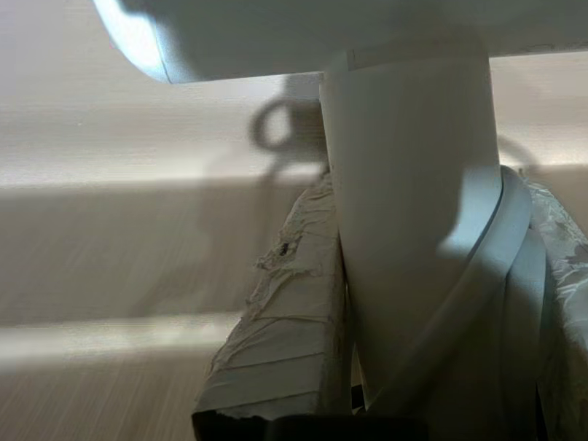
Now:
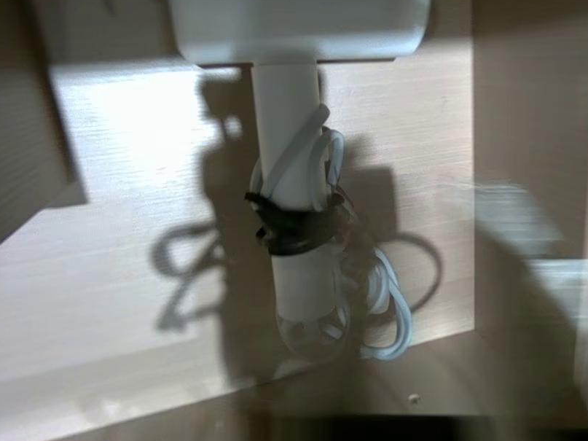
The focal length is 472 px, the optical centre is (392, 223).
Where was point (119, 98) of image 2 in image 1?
out of view
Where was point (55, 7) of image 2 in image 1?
out of view
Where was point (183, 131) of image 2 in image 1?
out of view
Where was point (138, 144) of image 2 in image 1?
out of view
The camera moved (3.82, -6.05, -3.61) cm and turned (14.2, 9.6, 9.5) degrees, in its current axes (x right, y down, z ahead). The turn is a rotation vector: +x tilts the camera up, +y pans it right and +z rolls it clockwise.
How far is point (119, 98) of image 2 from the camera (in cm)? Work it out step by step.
Same point in image 1: out of view, so can't triangulate
Estimated depth ≈ 25.5 cm
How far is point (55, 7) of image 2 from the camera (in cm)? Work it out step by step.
Same point in image 1: out of view, so can't triangulate
Estimated depth ≈ 23.3 cm
